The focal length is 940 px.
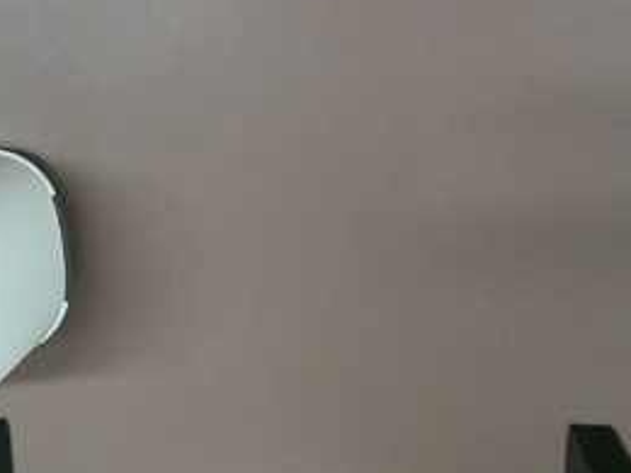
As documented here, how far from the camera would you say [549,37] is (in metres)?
0.59

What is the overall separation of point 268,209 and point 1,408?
0.23m

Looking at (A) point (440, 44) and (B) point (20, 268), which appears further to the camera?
(A) point (440, 44)

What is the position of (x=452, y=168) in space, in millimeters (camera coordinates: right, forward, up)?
(89, 608, 45)

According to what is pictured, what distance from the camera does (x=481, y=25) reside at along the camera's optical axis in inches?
23.15

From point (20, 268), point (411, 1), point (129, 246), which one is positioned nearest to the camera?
point (20, 268)

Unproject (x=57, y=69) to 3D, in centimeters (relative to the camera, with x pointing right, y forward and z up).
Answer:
(-16.6, 60.3, 10.8)

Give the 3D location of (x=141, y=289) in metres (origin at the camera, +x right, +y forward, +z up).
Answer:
(-0.114, 0.632, -0.034)

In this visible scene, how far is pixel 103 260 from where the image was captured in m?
0.63

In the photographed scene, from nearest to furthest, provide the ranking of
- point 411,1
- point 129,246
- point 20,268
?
point 20,268 → point 411,1 → point 129,246

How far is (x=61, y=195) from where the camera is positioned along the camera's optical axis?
0.62 meters

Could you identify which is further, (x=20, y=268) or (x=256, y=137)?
(x=256, y=137)

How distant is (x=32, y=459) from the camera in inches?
25.97

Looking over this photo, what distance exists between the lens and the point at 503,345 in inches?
24.90

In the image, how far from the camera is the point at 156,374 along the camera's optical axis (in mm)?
644

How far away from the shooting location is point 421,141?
23.83 inches

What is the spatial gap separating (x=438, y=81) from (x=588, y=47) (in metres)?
0.10

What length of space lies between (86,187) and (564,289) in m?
0.32

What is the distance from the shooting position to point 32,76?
0.60 metres

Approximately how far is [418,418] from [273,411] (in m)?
0.10

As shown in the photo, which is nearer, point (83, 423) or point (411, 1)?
point (411, 1)

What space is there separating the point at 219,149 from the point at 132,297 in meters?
0.12

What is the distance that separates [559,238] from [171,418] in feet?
0.93
